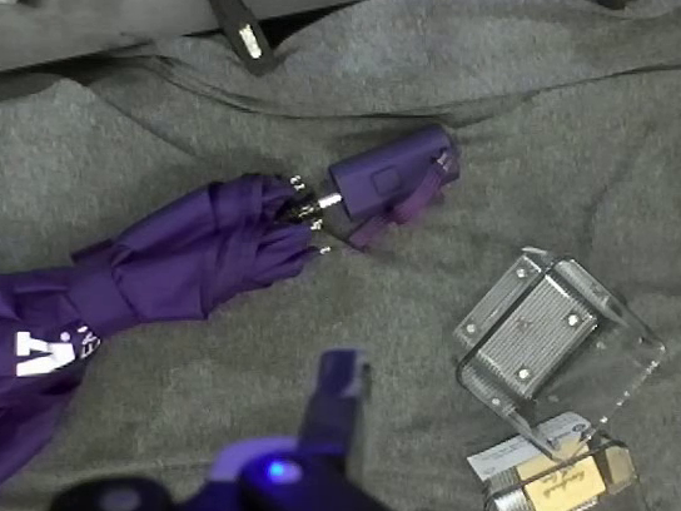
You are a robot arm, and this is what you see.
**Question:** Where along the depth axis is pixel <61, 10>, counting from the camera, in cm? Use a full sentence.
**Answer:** Pixel <61, 10> appears at a camera distance of 54.8cm.

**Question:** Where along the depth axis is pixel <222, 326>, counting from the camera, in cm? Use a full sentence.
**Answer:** Pixel <222, 326> appears at a camera distance of 60.3cm.

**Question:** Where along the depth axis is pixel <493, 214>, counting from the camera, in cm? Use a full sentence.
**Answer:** Pixel <493, 214> appears at a camera distance of 60.2cm.

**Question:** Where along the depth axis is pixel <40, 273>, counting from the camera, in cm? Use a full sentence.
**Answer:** Pixel <40, 273> appears at a camera distance of 54.9cm.

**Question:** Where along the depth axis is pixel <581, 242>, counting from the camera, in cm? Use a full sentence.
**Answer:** Pixel <581, 242> appears at a camera distance of 61.3cm.

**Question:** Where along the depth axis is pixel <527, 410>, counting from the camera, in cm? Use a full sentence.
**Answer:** Pixel <527, 410> appears at a camera distance of 63.6cm.

